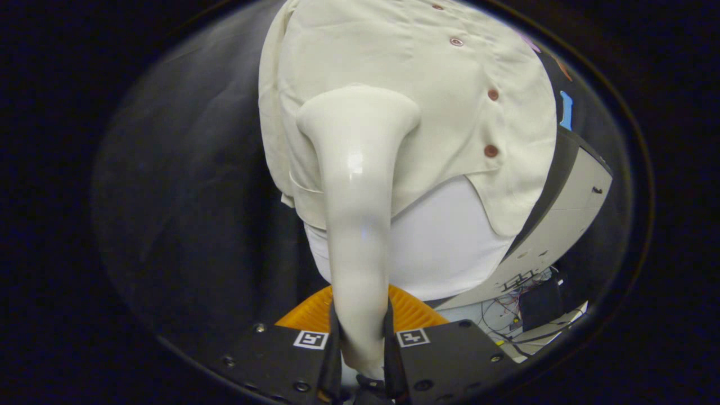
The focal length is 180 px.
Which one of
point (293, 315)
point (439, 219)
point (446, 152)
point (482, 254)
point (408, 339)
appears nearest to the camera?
point (408, 339)

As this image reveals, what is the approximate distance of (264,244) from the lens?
38.9cm

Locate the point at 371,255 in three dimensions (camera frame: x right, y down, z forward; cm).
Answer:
(0.4, 2.9, 10.2)

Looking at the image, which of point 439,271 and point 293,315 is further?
point 439,271

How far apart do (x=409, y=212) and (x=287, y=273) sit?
393mm

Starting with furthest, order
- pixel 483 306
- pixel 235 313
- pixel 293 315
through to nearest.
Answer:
1. pixel 483 306
2. pixel 235 313
3. pixel 293 315

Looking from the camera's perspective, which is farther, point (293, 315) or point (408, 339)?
point (293, 315)

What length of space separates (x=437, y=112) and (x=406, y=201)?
0.386ft

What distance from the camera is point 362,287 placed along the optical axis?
98 mm

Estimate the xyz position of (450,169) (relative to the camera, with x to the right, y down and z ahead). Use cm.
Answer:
(9.3, -5.0, 17.9)

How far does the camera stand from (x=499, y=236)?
0.220 m

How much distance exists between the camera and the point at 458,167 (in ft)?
0.581

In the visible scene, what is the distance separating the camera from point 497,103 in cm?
12.3

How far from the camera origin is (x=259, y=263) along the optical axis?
0.384 meters

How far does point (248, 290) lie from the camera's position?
354 mm

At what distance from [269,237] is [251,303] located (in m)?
0.223

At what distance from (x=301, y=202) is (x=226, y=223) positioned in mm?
214

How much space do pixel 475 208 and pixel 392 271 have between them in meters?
0.164

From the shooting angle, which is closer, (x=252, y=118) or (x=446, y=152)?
(x=446, y=152)

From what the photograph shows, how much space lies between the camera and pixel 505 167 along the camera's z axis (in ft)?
0.535

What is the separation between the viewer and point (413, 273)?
0.272 meters

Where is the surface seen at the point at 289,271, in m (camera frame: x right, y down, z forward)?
(-0.203, 0.191, 0.442)

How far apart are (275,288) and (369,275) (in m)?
0.450
